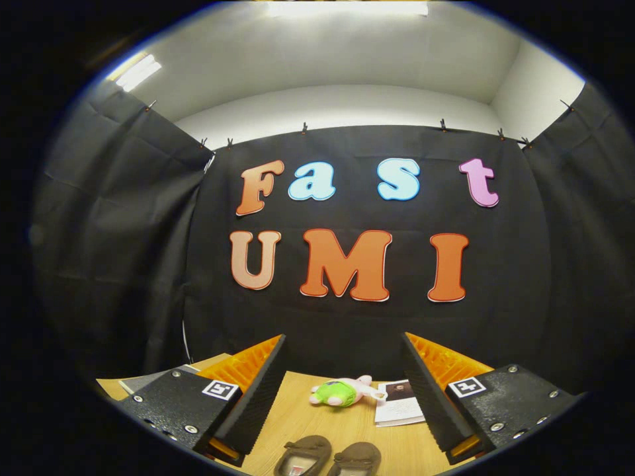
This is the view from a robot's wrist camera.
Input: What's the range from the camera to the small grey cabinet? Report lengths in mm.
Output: I can't tell, because I don't see any small grey cabinet.
Input: Determine whether the small plush toy is located at a distance greater than 300 mm from the camera.
Output: Yes.
Input: Need depth of the spot at (x=440, y=320) from the camera. Report lengths in mm.
Output: Roughly 651 mm.
